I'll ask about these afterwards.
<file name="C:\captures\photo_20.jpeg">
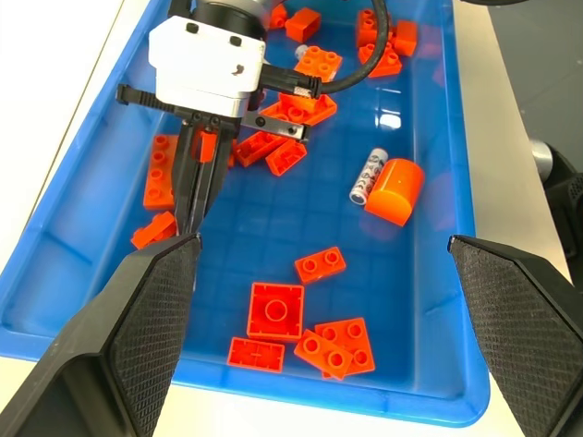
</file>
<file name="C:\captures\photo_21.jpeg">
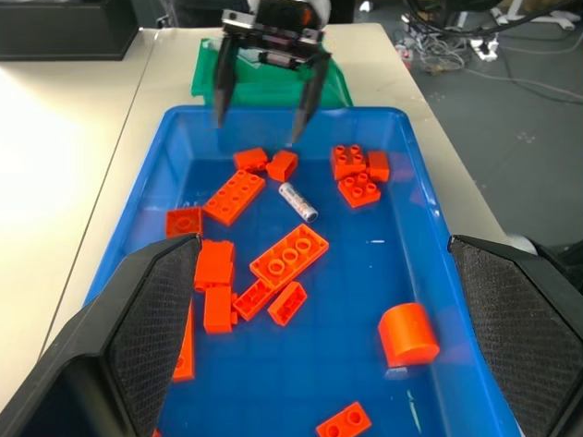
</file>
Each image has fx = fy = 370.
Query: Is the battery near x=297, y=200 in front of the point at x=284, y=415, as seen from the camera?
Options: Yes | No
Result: No
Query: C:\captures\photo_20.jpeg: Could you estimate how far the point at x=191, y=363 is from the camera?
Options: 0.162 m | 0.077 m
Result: 0.162 m
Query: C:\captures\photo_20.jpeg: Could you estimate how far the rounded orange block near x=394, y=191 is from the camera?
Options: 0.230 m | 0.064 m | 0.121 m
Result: 0.230 m
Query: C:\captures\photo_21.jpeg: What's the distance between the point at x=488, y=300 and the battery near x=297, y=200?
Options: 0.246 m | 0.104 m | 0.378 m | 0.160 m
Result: 0.246 m
